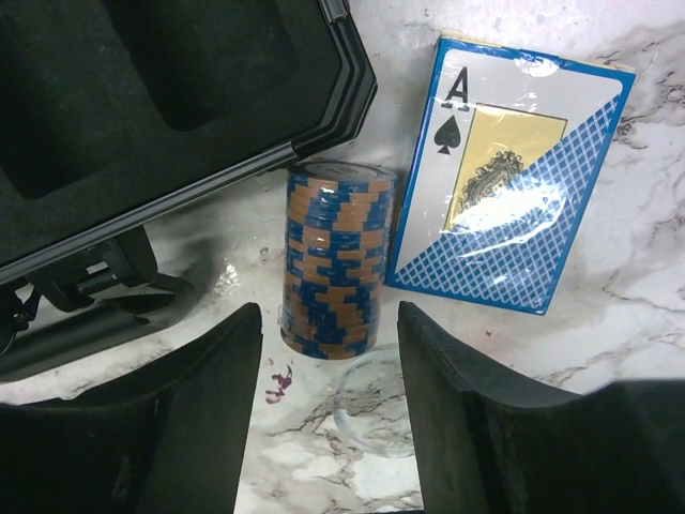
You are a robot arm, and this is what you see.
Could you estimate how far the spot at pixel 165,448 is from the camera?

7.3 cm

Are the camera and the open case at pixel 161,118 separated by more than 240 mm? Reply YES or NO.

NO

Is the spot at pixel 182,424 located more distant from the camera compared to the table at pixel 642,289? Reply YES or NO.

NO

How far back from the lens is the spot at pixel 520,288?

16.1 cm

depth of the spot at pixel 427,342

10.3 cm

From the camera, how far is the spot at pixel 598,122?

14.0 cm

